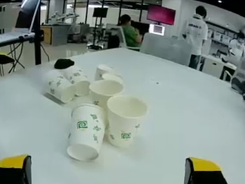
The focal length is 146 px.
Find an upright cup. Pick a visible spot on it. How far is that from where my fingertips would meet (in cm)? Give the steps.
Where the fingertips would meet: at (119, 147), depth ≈ 12.8 cm
Upright cup: at (125, 117), depth ≈ 22.8 cm
Ahead = object depth - fingertip depth = 22.8 - 12.8 = 10.0 cm
Right of the fingertips ≈ 1.8 cm
Down from the fingertips ≈ -0.8 cm
Straight-line distance = √(ahead² + right² + down²) = √(10.0² + 1.8² + (-0.8)²) = 10.2 cm
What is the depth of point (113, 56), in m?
0.944
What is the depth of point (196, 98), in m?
0.517
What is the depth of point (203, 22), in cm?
182.2
